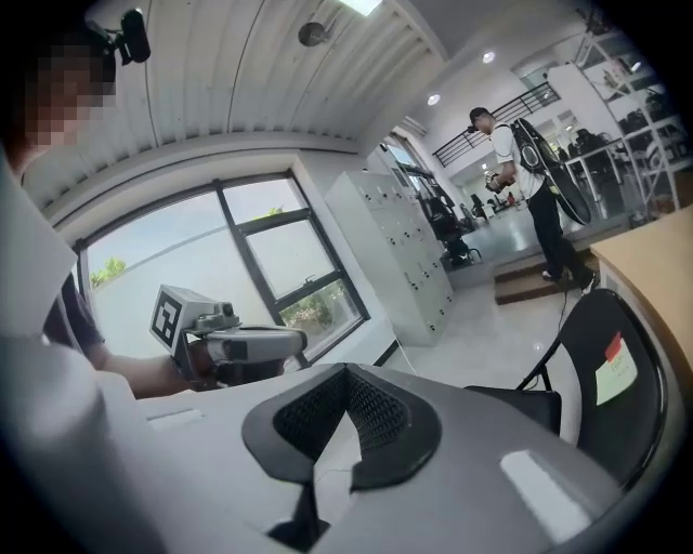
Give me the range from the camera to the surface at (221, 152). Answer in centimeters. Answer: 115.2 centimeters
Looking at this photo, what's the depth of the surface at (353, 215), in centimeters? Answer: 146.1 centimeters
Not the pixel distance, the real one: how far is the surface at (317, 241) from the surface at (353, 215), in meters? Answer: 0.556 meters
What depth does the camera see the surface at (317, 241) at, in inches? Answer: 71.8 inches
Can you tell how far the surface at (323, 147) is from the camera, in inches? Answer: 73.4 inches
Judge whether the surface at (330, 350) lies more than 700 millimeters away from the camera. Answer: yes
